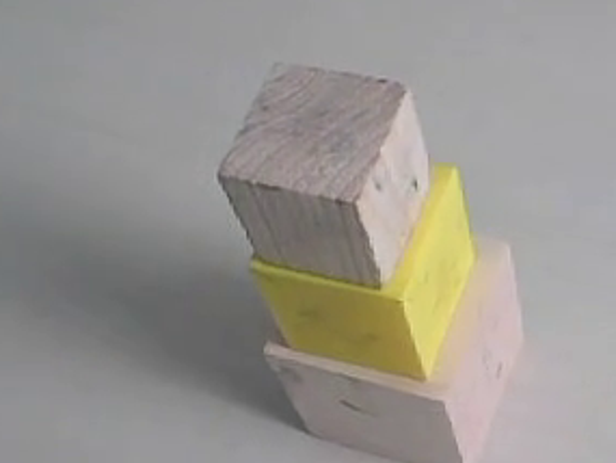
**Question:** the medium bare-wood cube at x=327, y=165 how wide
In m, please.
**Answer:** Around 0.068 metres, I'd say.

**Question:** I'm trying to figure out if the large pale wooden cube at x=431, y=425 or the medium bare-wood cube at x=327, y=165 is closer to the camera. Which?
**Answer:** That would be the medium bare-wood cube.

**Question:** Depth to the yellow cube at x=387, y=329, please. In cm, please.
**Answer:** Depth: 38.3 centimetres.

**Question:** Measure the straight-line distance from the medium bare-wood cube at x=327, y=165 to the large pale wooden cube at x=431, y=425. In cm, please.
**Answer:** Approximately 13.9 centimetres.

